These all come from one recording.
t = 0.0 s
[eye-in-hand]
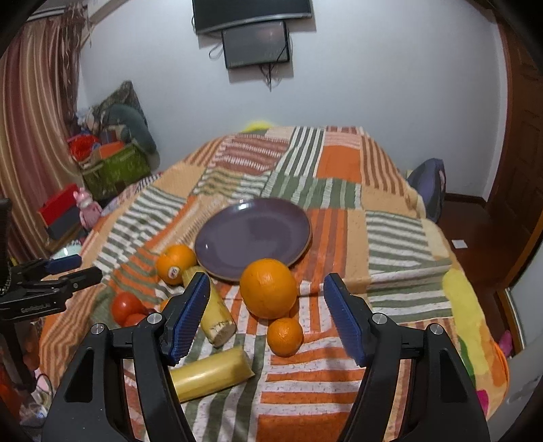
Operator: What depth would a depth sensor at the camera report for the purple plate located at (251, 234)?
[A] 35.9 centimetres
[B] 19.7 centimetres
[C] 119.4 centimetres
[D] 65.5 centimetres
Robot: A
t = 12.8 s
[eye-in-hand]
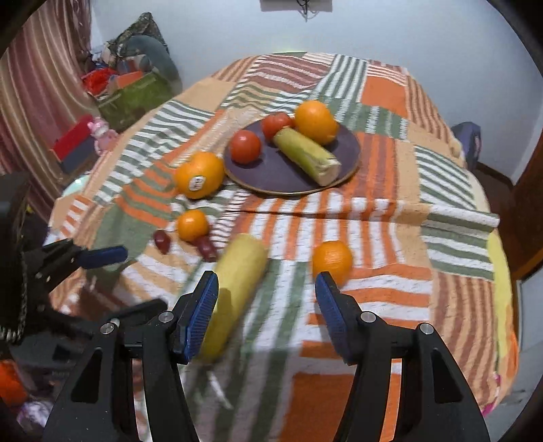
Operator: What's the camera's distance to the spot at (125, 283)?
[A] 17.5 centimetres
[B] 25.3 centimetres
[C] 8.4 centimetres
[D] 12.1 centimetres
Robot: A
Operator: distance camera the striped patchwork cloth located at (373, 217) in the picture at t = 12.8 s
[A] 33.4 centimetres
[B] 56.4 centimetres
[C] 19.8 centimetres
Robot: C
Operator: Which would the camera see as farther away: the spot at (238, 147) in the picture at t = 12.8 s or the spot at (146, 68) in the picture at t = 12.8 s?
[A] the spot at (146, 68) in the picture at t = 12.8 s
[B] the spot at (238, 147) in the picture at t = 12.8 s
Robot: A
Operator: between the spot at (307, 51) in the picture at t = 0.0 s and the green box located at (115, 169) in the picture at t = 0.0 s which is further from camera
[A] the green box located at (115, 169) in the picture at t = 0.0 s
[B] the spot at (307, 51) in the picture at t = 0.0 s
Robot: A
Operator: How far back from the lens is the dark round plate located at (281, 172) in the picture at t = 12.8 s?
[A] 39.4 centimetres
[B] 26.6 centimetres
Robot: B
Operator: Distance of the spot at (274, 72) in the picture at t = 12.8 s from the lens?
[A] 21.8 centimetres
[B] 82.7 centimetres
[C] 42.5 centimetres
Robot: C
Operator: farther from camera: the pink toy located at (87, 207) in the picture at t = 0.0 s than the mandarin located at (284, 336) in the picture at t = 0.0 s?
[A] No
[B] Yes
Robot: B
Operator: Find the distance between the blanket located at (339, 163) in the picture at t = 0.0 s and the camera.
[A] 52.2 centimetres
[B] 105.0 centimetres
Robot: A
